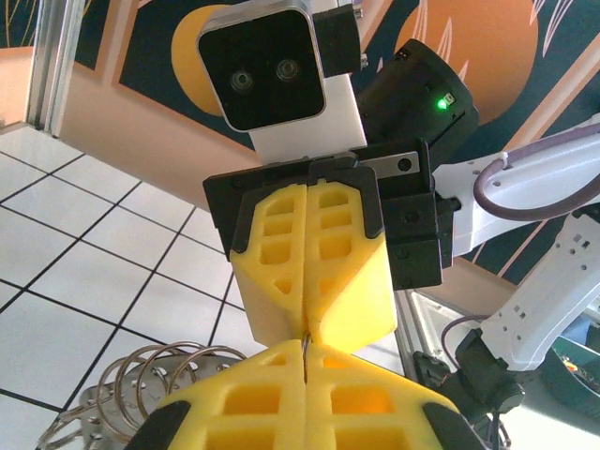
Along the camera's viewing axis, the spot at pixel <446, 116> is 9 inches out.
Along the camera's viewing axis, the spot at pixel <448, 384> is 20 inches out.
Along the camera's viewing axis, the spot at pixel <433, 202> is 6 inches out.
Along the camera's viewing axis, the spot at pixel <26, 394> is 12 inches out.
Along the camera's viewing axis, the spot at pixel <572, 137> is 11 inches out.
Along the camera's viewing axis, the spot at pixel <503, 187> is 11 inches out.
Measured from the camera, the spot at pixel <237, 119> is 6 inches away.
